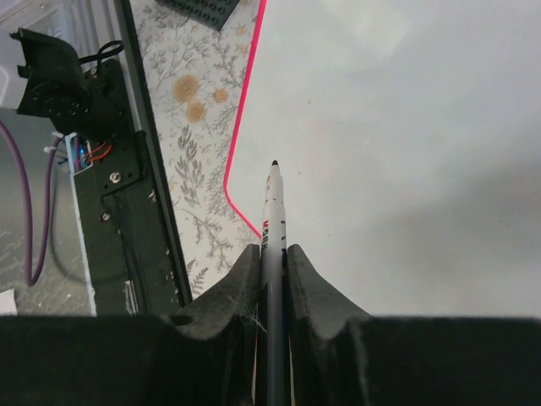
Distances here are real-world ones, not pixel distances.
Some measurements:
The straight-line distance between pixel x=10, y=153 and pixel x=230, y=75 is 38cm.
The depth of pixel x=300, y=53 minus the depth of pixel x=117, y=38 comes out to -30cm.
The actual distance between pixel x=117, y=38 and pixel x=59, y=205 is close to 26cm.
